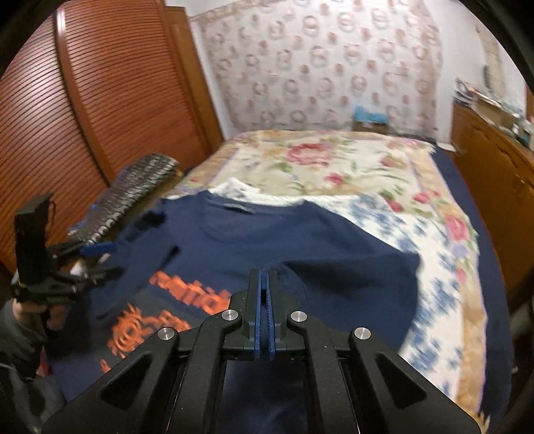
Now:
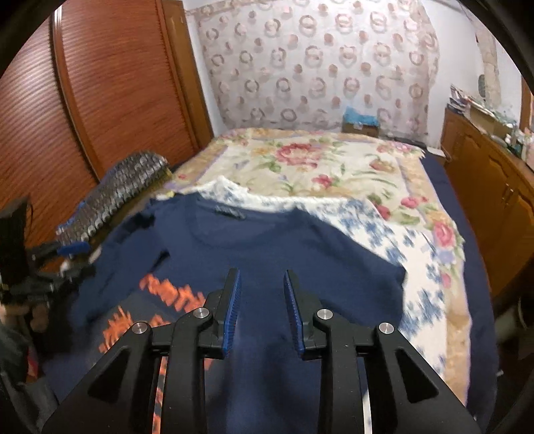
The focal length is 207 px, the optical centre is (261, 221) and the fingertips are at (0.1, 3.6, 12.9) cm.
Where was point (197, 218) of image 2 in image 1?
[207, 215]
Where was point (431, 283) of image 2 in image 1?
[444, 272]
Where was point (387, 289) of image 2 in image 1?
[399, 278]
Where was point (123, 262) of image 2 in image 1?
[135, 260]
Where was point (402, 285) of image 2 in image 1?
[415, 274]
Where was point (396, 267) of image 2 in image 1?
[408, 256]
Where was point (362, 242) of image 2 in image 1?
[373, 233]
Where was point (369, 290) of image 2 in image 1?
[381, 280]
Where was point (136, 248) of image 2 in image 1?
[147, 246]
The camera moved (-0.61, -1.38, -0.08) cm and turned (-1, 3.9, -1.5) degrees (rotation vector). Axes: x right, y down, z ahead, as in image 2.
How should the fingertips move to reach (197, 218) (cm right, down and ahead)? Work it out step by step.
Match in image 1: (207, 215)
Lens distortion: small
Corrected for the turn = (207, 215) rotated by (1, -3.9, 1.5) degrees = (192, 210)
Shift in y = 210 - 218 = -8 px, too small to triangulate
Depth ≈ 33.6 cm
Right of the camera ≈ -10.7 cm
Down from the camera ≈ -0.5 cm
From the fingertips = (right, down, depth) - fingertips = (-10.7, -0.5, 33.6) - (0.1, 3.6, 12.9) = (-10.8, -4.1, 20.7) cm
Would the fingertips close on that exact spot? no
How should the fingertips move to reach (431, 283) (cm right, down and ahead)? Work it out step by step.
Match in image 1: (444, 272)
Lens distortion: too large to triangulate
Depth ≈ 18.4 cm
Right of the camera ≈ 21.1 cm
Down from the camera ≈ 7.6 cm
From the fingertips = (right, down, depth) - fingertips = (21.1, 7.6, 18.4) - (0.1, 3.6, 12.9) = (21.0, 4.0, 5.5) cm
Would the fingertips close on that exact spot? no
